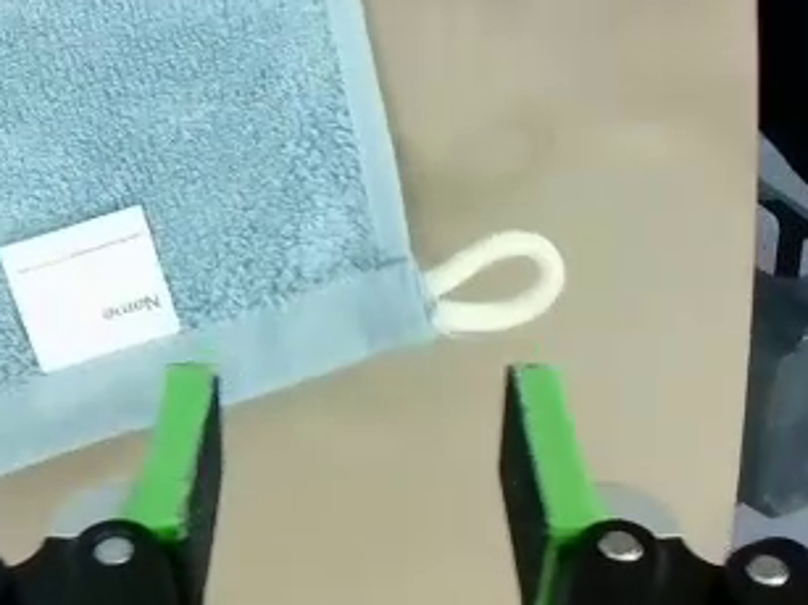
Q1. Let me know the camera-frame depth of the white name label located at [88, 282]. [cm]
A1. Roughly 20.2 centimetres from the viewpoint.

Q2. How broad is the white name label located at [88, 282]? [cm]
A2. It's about 3.3 centimetres across.

